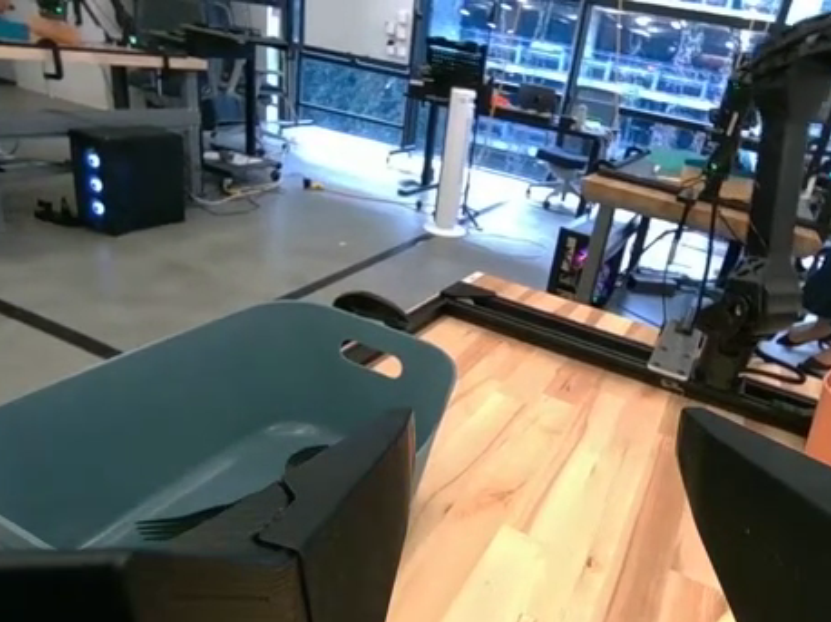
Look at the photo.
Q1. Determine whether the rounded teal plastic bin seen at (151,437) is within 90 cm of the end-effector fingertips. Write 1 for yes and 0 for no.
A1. 1

